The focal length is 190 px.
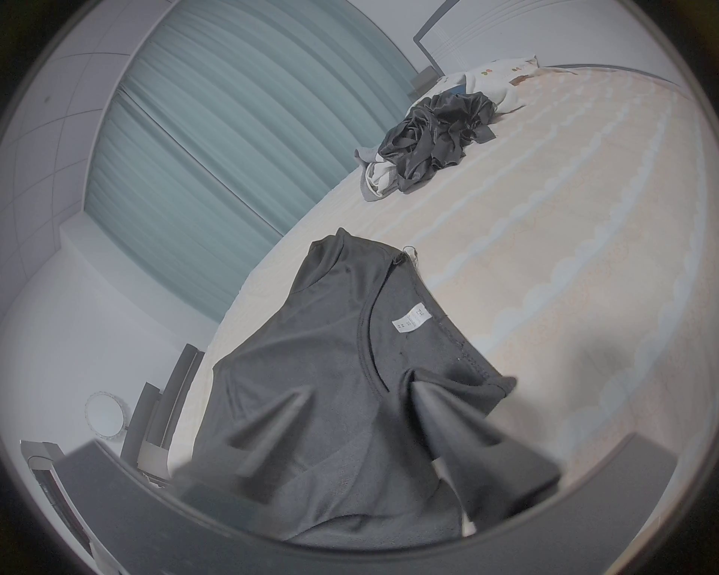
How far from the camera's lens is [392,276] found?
222 millimetres

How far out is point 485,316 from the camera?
0.125 meters

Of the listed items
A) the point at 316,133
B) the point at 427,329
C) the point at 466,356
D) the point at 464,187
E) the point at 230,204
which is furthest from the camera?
the point at 230,204

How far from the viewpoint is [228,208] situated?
55.79 inches

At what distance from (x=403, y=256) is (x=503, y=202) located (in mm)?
129

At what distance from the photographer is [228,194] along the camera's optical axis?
134.3cm

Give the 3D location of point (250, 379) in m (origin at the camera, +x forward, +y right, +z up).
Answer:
(0.300, -0.196, -0.164)

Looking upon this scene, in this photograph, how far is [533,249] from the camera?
12.3 cm

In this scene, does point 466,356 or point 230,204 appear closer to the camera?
point 466,356

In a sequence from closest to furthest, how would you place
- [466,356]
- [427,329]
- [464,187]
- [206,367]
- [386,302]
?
1. [466,356]
2. [427,329]
3. [386,302]
4. [464,187]
5. [206,367]

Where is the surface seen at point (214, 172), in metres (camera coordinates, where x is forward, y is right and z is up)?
(1.203, -1.184, 0.945)

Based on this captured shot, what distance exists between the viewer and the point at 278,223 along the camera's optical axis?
156.6cm

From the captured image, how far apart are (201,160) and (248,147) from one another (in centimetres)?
44.2

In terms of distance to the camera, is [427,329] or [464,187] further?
[464,187]

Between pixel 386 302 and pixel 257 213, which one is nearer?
pixel 386 302

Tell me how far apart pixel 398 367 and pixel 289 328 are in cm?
22.1

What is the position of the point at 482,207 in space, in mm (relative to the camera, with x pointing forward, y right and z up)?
(188, 140, 91)

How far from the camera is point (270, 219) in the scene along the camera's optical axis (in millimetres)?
1534

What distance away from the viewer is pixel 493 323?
0.387ft

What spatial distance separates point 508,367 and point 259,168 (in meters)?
1.757

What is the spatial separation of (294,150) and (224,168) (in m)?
0.601

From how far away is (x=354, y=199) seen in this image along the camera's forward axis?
576 millimetres

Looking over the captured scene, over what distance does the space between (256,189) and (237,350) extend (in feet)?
4.676
